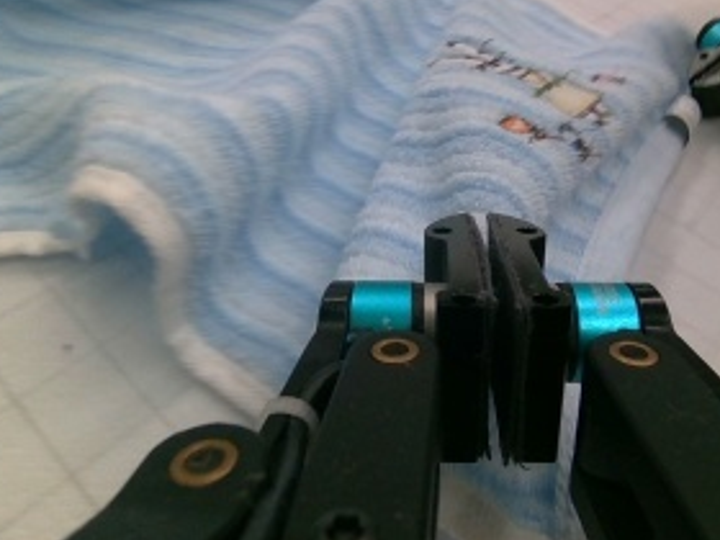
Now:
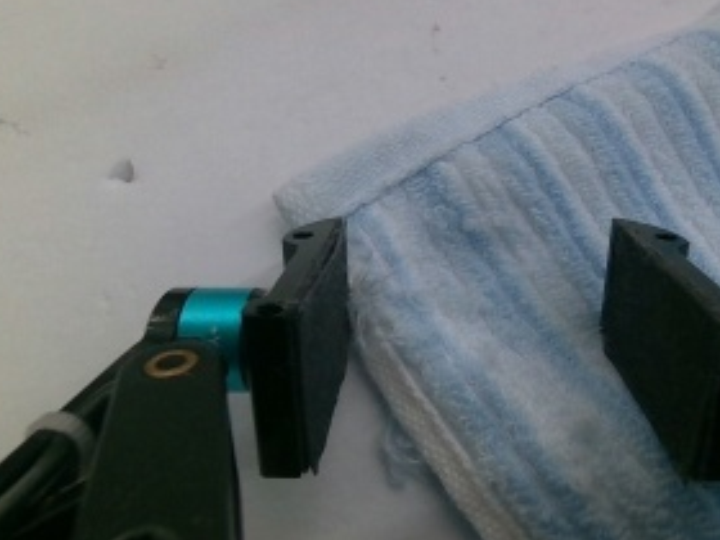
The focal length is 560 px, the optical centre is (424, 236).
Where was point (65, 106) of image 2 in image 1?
out of view
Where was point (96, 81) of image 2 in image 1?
out of view
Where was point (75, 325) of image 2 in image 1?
out of view
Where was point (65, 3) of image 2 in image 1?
out of view
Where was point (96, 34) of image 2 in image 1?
out of view
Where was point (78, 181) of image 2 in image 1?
out of view
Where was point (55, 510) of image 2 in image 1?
on the gripper
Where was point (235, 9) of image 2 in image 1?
out of view
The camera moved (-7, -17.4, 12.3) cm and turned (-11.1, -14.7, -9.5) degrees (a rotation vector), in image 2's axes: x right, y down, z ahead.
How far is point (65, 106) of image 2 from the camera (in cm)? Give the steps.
In image 1: out of view, so can't triangulate
Depth ≈ 13.4 cm
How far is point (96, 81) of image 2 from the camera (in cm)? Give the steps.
In image 1: out of view, so can't triangulate
Depth ≈ 13.8 cm
